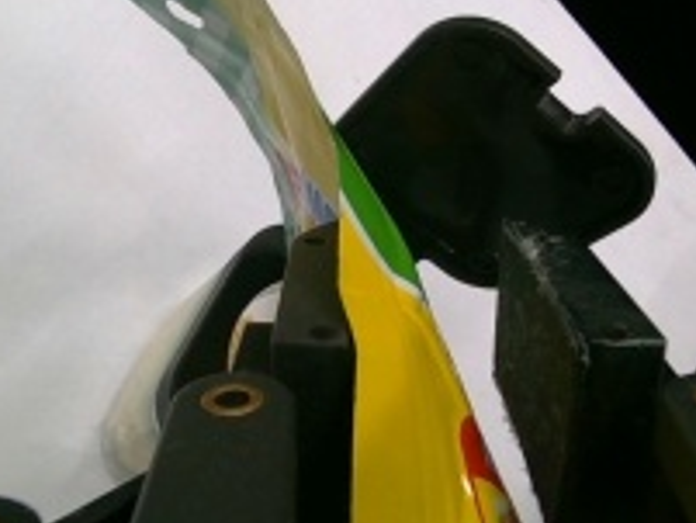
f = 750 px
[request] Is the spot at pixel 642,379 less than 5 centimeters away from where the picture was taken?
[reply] No.
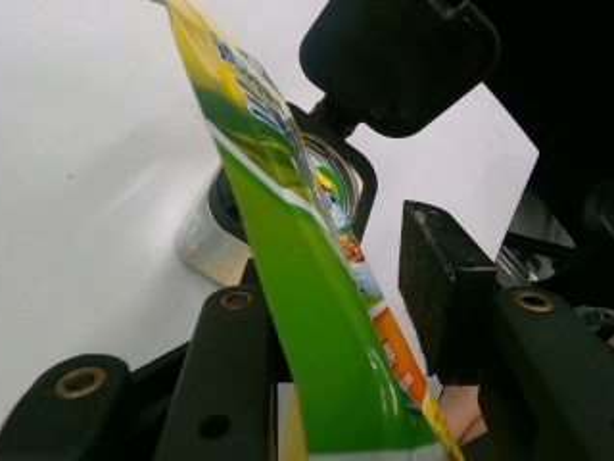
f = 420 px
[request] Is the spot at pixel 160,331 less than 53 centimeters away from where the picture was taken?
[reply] Yes.
